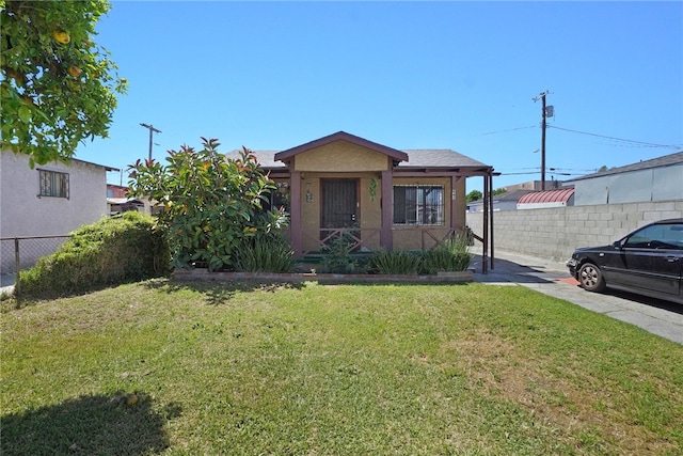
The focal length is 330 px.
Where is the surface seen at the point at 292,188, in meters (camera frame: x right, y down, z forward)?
(-1.31, -1.07, 9.05)

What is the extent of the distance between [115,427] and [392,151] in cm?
797

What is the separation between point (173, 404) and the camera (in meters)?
2.90

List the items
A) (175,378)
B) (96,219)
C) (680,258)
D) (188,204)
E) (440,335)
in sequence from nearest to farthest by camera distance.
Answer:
1. (175,378)
2. (440,335)
3. (680,258)
4. (188,204)
5. (96,219)

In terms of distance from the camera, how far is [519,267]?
10516mm

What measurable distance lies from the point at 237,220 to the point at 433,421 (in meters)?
5.76

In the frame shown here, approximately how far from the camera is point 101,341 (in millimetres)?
4195

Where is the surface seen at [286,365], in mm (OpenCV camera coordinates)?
(-587, 1470, 3572)

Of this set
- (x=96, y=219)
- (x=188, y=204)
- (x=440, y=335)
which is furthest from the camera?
(x=96, y=219)

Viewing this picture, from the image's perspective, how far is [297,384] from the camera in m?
3.21

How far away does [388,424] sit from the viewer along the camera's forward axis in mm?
2699

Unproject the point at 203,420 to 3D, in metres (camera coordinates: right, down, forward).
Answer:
(-1.11, 1.55, 2.70)

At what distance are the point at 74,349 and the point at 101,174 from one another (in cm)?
1202

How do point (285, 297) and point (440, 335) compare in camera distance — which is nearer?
point (440, 335)

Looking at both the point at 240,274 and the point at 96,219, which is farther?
the point at 96,219

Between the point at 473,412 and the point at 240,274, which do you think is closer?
the point at 473,412

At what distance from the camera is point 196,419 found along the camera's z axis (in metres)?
2.71

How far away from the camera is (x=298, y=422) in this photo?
2.70m

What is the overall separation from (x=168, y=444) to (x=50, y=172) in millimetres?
12489

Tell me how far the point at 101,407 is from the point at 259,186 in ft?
18.3

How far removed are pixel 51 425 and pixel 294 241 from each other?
6.68 metres

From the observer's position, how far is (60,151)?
2.71 meters

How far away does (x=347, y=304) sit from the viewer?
219 inches
